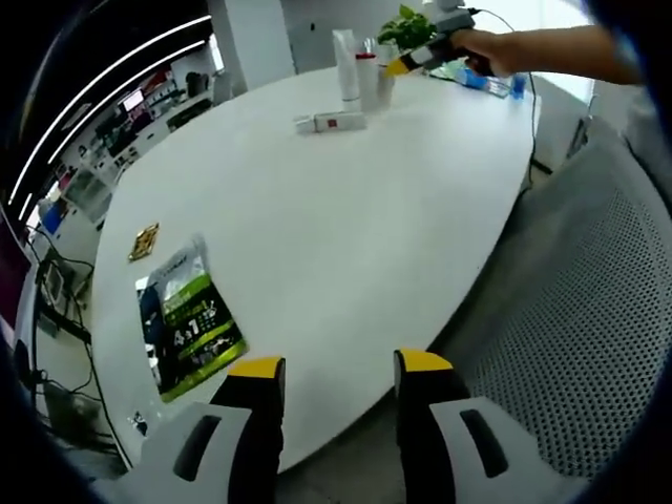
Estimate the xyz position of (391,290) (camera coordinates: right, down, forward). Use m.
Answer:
(0.039, 0.029, 0.166)

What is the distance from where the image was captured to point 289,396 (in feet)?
0.417

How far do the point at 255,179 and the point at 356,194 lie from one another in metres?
0.148

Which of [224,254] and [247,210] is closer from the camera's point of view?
[224,254]

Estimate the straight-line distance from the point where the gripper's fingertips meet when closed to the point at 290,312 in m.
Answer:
0.054

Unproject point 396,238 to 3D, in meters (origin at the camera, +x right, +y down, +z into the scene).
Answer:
(0.050, -0.012, 0.194)

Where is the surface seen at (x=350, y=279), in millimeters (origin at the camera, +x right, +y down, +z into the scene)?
(8, 22, 176)

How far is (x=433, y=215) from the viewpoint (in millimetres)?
206

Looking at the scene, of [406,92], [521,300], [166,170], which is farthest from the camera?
[406,92]

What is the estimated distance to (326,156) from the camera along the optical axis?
29.1 centimetres

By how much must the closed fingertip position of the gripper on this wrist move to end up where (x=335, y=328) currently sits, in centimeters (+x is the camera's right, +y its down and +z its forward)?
(-0.1, 0.4, 3.0)

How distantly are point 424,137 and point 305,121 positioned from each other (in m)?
0.201

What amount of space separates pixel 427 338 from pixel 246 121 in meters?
0.606

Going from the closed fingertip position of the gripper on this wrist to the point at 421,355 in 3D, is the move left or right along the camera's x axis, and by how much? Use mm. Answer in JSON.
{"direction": "right", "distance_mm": 41}

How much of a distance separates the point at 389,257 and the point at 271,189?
169 millimetres

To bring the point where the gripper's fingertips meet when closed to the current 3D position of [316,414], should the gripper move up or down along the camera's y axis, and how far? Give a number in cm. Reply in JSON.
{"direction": "down", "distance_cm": 5.7}

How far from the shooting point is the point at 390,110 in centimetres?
39.0

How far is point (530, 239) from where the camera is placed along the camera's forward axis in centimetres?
17.3

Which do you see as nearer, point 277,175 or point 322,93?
point 277,175

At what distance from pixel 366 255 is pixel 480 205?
0.145 meters

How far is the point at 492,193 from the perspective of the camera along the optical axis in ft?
0.714

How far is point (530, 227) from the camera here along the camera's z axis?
0.182m

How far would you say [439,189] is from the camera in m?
0.228

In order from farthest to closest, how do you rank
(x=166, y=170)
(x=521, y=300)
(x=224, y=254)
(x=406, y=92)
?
1. (x=406, y=92)
2. (x=166, y=170)
3. (x=224, y=254)
4. (x=521, y=300)

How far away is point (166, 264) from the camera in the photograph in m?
0.209

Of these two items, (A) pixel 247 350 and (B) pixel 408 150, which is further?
(B) pixel 408 150

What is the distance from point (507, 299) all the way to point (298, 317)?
17.4 cm
